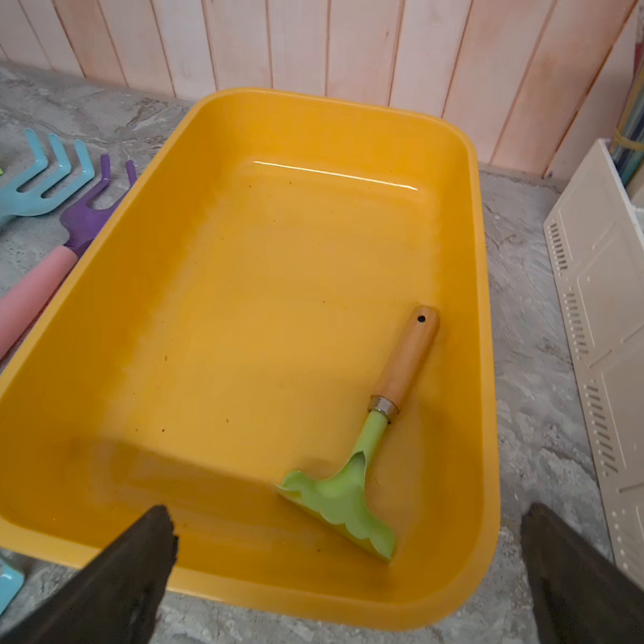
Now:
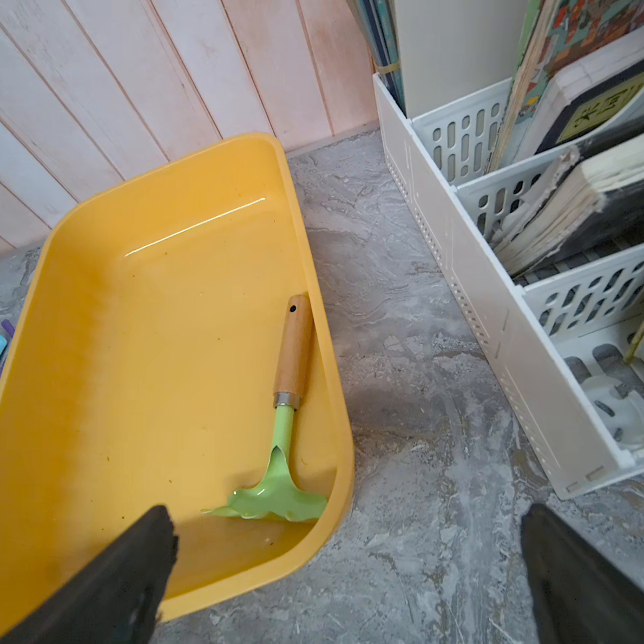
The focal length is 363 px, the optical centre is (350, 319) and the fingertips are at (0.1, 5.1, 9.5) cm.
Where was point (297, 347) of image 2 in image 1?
[414, 361]
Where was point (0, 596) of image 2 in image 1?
[26, 454]
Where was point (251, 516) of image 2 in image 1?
[308, 510]
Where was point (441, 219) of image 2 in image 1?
[624, 323]
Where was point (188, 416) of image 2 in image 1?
[266, 364]
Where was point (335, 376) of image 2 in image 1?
[485, 429]
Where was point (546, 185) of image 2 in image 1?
out of view
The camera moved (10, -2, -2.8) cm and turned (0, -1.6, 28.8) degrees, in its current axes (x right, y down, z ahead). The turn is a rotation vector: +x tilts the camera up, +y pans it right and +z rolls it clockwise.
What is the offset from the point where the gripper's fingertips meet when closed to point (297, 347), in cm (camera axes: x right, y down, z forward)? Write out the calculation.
In image 1: (414, 361)
Lens distortion: small
Corrected for the turn = (414, 361) rotated by (0, 1.6, -28.8) degrees = (437, 323)
Disparity in x = 437 - 297 = 140 px
Pixels from centre = 437 - 350 = 87 px
Depth = (focal length * move right - pixels from centre * move ahead) / disparity = (363 * 10 - 87 * (-2.8)) / 140 = (3630 - (-243.6)) / 140 = 3873.6 / 140 = 27.7 cm
Right of the camera = (x - centre x) * depth / focal length = (297 - 350) * 27.7 / 363 = -4.0 cm
Down from the camera = (y - centre y) * depth / focal length = (347 - 319) * 27.7 / 363 = 2.1 cm
From the fingertips = (right, down, depth) - fingertips = (-4.0, 2.1, 27.7) - (0.1, 5.1, 9.5) = (-4.1, -3.0, 18.2) cm
If I closed now, would that point be between the fingertips? no
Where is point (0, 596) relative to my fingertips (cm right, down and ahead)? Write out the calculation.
In image 1: (26, 454)
Lens distortion: small
Corrected for the turn = (26, 454) rotated by (0, 1.6, -28.8) degrees = (145, 585)
Disparity in x = 145 - 0 = 145 px
Pixels from centre = 145 - 350 = -205 px
Depth = (focal length * move right - pixels from centre * move ahead) / disparity = (363 * 10 - (-205) * (-2.8)) / 145 = (3630 - 574) / 145 = 3056 / 145 = 21.1 cm
Right of the camera ≈ -20.4 cm
Down from the camera ≈ 15.1 cm
From the fingertips = (right, down, depth) - fingertips = (-20.4, 15.1, 21.1) - (0.1, 5.1, 9.5) = (-20.5, 10.0, 11.6) cm
If I closed now, would that point be between the fingertips? no
